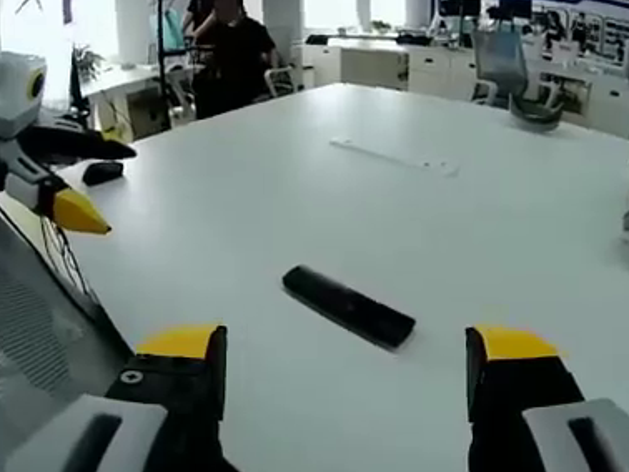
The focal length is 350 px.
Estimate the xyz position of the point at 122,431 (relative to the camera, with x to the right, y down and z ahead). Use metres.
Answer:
(-0.042, 0.045, 0.060)

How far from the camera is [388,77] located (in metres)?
2.947

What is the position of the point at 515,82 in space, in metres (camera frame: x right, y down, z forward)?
(1.321, -0.970, 1.869)

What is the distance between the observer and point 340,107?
3.412ft

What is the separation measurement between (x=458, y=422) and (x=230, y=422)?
18.4 cm

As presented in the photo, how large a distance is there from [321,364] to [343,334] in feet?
0.135

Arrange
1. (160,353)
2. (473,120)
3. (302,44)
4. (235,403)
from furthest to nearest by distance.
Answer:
(302,44) > (473,120) > (235,403) > (160,353)

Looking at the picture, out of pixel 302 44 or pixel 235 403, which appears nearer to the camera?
pixel 235 403

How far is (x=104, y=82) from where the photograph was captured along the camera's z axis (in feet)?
7.391

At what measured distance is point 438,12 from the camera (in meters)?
4.328

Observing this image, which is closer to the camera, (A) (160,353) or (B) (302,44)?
(A) (160,353)

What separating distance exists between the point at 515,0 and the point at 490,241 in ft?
18.157

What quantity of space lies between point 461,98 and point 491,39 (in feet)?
1.810

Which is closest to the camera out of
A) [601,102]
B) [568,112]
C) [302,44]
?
[601,102]

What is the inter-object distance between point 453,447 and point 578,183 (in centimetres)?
57.8

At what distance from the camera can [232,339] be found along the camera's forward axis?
0.339 m

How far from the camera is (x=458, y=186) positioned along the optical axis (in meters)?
0.568

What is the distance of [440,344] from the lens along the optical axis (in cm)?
31.4

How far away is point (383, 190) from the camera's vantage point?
57.6cm

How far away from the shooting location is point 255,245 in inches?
18.56

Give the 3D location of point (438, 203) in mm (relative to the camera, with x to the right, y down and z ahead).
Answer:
(195, -48, 530)

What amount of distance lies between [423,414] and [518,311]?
6.38 inches

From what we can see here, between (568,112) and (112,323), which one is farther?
(568,112)
